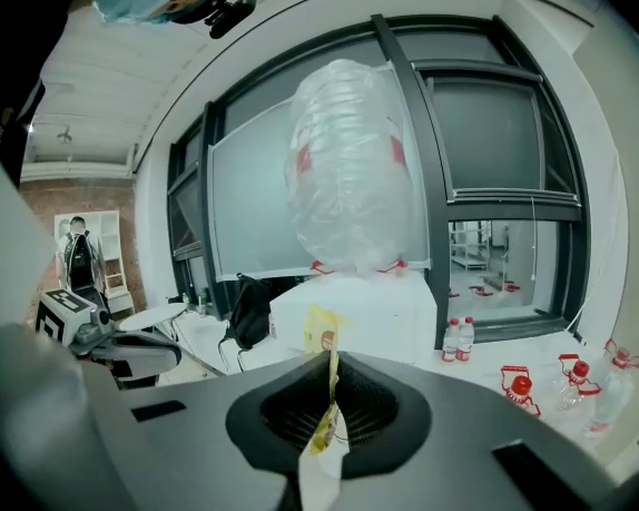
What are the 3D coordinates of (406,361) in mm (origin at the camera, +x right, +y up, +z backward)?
(141, -172, -222)

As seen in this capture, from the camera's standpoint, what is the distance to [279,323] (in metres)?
0.33

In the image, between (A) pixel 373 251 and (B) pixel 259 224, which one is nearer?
(A) pixel 373 251

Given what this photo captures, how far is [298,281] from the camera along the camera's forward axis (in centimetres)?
114.4

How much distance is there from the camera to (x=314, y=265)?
41.8cm

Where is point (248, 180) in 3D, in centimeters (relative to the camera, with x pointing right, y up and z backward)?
(-54.2, 57.1, -119.7)

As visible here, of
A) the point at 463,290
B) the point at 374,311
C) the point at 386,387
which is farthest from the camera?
the point at 463,290

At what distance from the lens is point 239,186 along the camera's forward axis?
1244 millimetres

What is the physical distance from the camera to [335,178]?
25.4cm

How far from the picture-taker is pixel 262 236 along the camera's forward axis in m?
1.18

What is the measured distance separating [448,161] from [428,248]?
434 millimetres

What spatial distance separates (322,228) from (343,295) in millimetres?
120

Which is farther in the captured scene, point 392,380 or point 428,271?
point 428,271

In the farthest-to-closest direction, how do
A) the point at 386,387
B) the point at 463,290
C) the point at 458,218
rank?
1. the point at 463,290
2. the point at 458,218
3. the point at 386,387

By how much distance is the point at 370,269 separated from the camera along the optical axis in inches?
11.67

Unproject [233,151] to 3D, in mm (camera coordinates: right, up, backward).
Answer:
(-750, 895, -1263)

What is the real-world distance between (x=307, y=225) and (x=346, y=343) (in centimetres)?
21.6

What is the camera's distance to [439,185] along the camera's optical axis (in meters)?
0.62

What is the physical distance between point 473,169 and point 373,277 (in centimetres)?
84.5

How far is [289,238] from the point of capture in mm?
1083

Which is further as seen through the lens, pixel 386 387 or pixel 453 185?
pixel 453 185

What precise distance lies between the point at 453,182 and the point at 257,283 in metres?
1.25

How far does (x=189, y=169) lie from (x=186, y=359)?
2.00 m
